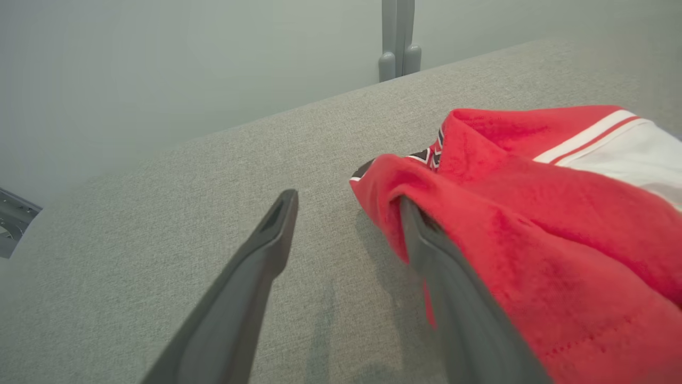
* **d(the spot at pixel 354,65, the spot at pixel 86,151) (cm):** 64.4
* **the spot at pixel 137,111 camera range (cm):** 53.7
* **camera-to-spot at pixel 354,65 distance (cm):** 59.9
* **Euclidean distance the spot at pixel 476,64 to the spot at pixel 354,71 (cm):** 31.9
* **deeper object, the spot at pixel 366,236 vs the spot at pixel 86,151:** spot at pixel 86,151
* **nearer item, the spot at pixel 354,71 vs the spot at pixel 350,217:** spot at pixel 350,217
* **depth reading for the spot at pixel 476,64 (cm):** 34.9
